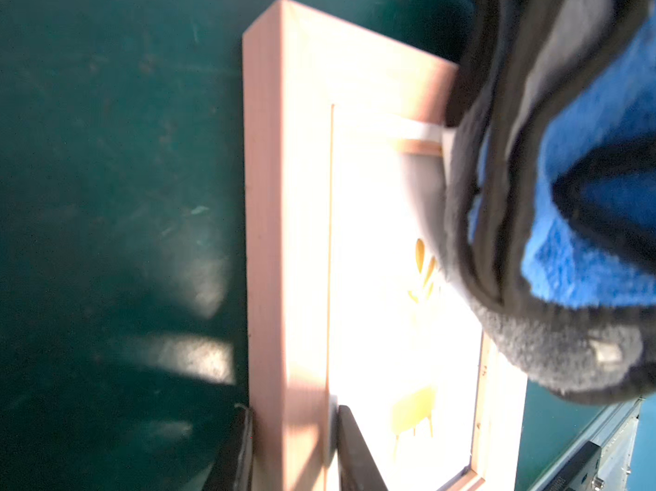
TCP line-up move for the cloth at <604, 204>: right by 97 millimeters; up by 49 millimeters
the cloth at <604, 204> depth along approach from the fingertips: 26 millimeters
